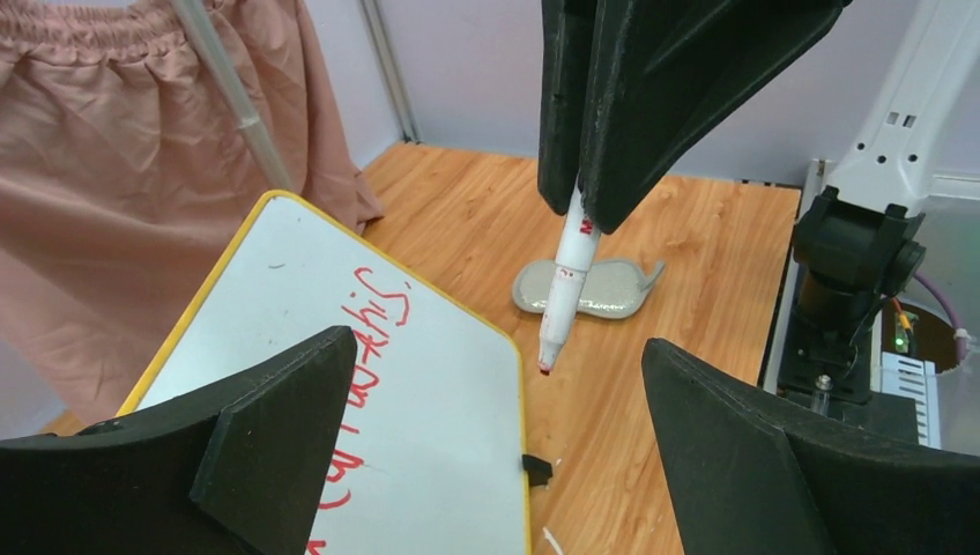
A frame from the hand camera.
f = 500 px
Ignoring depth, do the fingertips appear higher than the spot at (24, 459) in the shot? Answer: Yep
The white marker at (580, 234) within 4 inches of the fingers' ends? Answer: Yep
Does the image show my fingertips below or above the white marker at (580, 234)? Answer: Below
